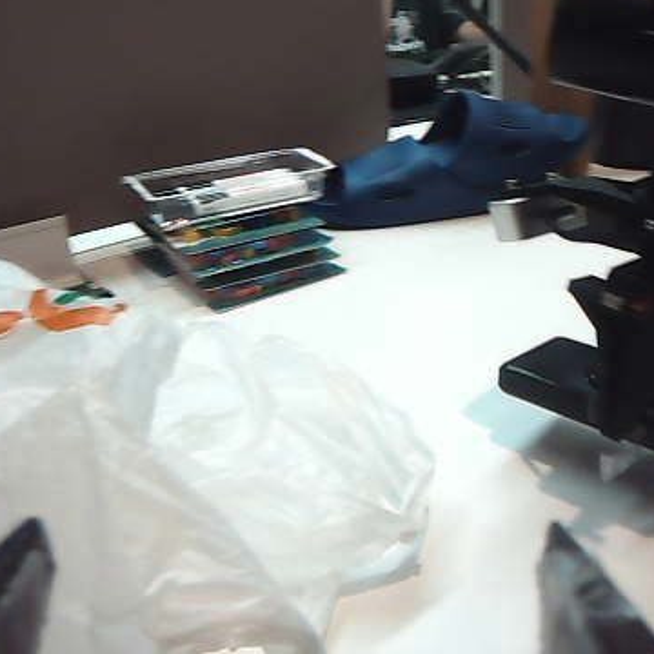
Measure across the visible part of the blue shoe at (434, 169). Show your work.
True size ≈ 25.1 cm
Opposite edges: (334, 226), (540, 110)
Size in the image = √((540 − 334)² + (226 − 110)²) = 236 px
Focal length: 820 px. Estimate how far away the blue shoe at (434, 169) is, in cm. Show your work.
Depth = focal length × true size / size in the image = 820 × 25.1 / 236 = 87.2 cm
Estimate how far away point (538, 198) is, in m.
0.440
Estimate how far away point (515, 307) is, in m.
0.637
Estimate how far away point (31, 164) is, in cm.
76.3
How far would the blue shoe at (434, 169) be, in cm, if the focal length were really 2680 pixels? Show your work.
Depth = focal length × true size / size in the image = 2680 × 25.1 / 236 = 285.0 cm
